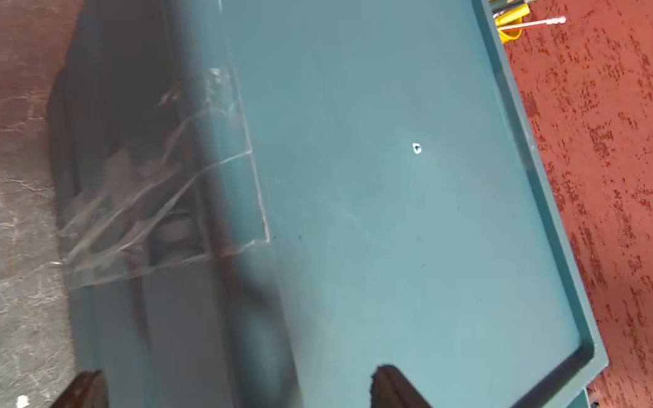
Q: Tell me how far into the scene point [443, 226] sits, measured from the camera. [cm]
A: The depth is 17.5 centimeters.
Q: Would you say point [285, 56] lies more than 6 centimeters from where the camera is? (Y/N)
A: Y.
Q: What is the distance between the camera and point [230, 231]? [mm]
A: Maybe 107 millimeters.
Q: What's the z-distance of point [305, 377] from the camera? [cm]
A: 11.7 centimeters or so.
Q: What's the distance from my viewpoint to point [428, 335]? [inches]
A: 6.1 inches from the camera.
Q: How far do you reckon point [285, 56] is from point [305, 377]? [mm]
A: Roughly 89 millimeters.
